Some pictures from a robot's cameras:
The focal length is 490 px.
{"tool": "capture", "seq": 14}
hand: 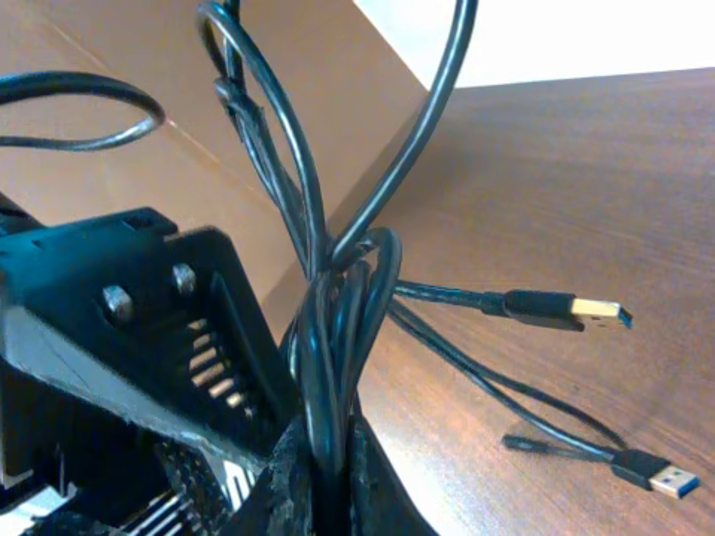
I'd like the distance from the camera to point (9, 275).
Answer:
0.107 m
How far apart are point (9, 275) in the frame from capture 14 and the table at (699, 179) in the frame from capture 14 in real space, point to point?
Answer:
0.570 m
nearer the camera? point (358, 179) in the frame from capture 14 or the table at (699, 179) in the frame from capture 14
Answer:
The table at (699, 179) in the frame from capture 14
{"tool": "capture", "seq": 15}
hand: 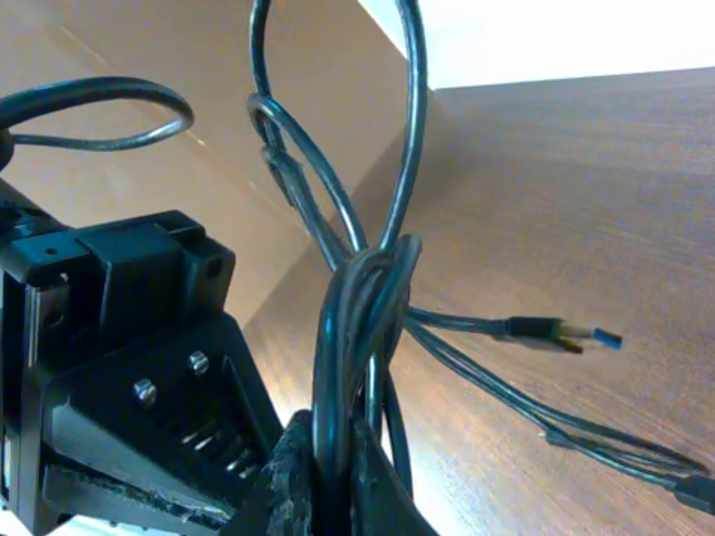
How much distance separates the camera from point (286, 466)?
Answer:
0.070 m
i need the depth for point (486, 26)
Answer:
0.770 m
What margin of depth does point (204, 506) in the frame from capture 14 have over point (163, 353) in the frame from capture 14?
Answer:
0.052 m
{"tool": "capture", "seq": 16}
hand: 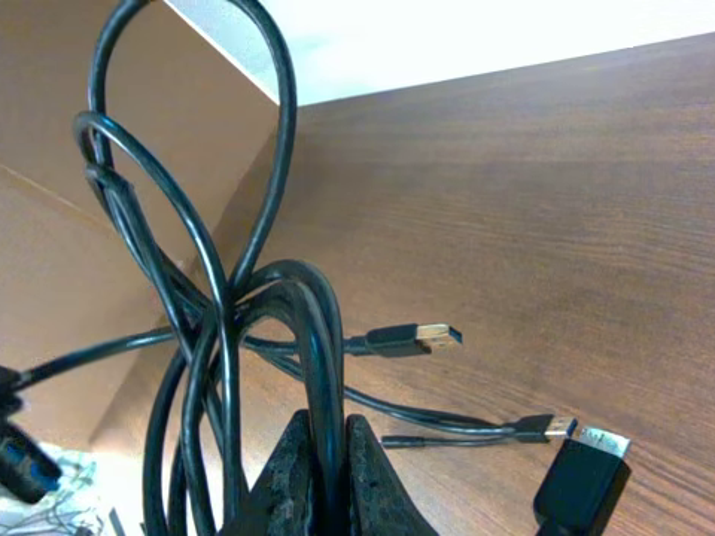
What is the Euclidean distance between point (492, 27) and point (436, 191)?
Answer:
0.207 m
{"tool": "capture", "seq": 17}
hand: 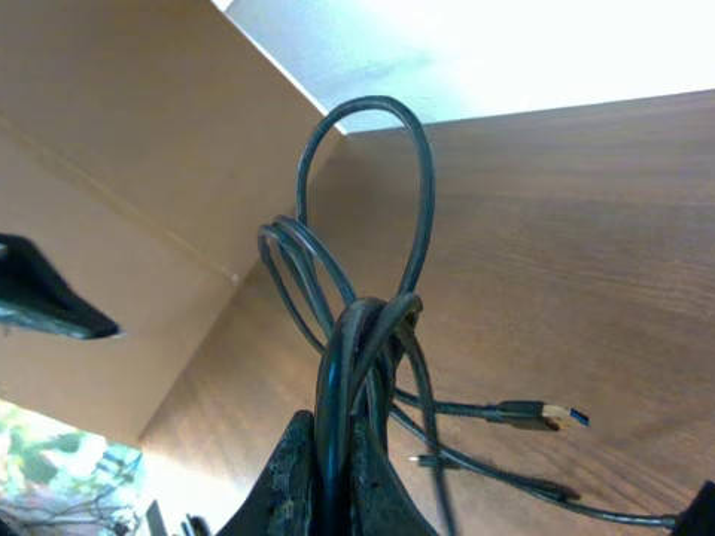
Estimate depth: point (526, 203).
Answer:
0.602 m
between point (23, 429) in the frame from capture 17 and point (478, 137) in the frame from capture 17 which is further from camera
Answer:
Point (23, 429) in the frame from capture 17
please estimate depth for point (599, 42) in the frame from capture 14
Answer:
0.639 m
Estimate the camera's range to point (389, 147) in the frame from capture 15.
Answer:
1.047 m
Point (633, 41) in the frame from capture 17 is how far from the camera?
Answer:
0.514 m
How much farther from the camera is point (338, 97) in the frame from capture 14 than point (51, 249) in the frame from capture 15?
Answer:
0.856 m
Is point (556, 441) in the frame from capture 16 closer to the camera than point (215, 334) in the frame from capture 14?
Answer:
No
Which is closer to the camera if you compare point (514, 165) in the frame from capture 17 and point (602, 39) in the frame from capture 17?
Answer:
Point (602, 39) in the frame from capture 17
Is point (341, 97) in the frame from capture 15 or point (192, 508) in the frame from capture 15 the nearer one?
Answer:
Point (192, 508) in the frame from capture 15
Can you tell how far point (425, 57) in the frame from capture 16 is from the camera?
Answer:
0.698 m
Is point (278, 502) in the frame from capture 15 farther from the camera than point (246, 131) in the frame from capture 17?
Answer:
No
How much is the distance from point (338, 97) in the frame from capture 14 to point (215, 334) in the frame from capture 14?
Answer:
0.934 m
